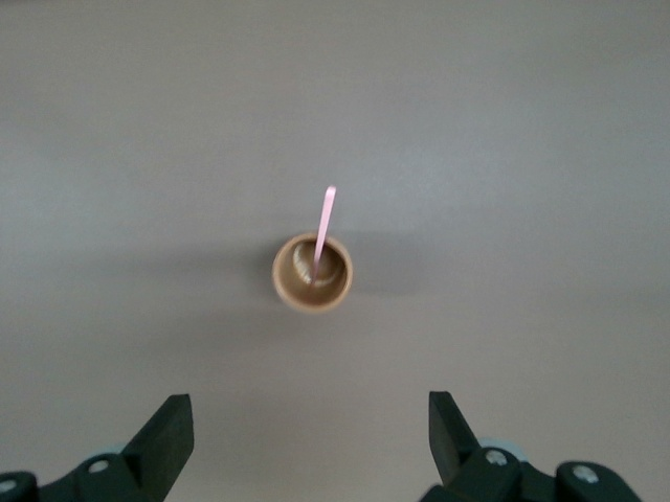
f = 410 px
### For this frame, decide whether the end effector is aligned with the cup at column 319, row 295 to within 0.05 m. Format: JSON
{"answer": true}

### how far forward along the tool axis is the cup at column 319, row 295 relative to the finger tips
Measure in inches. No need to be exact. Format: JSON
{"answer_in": 12}

